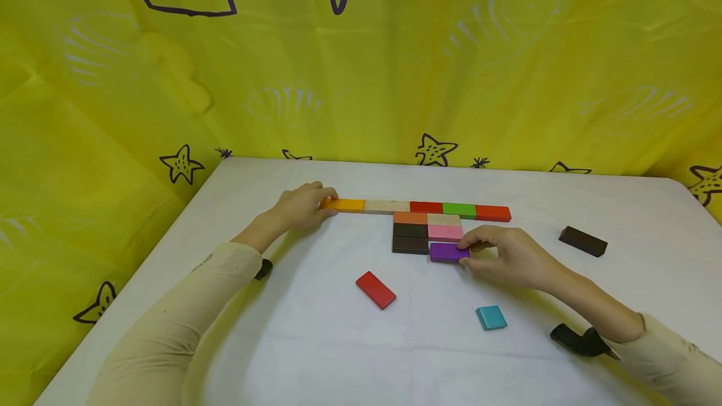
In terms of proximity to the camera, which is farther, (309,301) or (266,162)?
(266,162)

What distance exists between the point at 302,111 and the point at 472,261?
1.421 feet

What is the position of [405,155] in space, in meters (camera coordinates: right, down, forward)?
(0.109, -0.118, 0.595)

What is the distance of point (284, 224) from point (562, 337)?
0.416 m

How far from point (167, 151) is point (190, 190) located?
0.107 meters

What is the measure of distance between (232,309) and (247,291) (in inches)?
1.33

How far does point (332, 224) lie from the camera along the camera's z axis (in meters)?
0.506

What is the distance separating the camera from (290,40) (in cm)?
41.5

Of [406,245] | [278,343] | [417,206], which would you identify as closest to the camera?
[278,343]

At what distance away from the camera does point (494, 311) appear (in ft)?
1.229

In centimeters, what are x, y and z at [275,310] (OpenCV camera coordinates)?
(-12.4, 18.3, 40.9)

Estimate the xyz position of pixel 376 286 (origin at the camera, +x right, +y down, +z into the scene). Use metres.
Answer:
(0.032, 0.144, 0.417)

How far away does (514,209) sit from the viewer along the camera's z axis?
496 millimetres

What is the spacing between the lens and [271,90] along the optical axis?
49.0 cm

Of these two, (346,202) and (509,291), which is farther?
(346,202)

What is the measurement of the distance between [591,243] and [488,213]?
0.528ft

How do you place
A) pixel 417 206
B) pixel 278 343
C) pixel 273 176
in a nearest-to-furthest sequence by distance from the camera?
1. pixel 278 343
2. pixel 417 206
3. pixel 273 176

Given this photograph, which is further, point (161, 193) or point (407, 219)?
point (161, 193)

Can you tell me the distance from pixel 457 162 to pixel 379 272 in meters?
0.330

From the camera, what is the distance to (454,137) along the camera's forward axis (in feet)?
1.774

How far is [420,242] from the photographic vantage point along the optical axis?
46.1cm

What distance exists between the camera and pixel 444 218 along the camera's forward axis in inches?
19.17

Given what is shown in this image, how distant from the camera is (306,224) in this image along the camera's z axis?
450 mm
